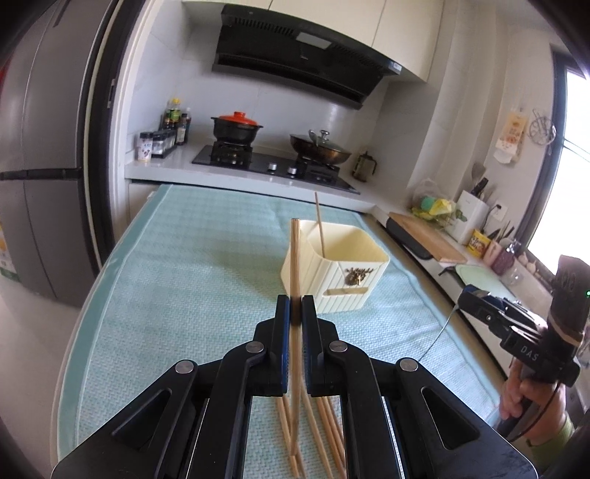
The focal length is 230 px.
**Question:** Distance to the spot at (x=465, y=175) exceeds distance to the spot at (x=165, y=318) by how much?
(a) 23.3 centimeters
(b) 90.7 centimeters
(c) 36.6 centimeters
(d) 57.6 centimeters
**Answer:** d

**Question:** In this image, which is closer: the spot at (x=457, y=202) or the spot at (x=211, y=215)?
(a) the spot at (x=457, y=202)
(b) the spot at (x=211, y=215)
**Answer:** b

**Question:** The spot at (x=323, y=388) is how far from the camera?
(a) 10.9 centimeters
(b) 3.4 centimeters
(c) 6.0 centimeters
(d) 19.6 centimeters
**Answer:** c

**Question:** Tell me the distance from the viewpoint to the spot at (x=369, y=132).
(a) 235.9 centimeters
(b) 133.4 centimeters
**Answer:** b

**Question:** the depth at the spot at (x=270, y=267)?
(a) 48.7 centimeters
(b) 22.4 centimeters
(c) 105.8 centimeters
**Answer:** a

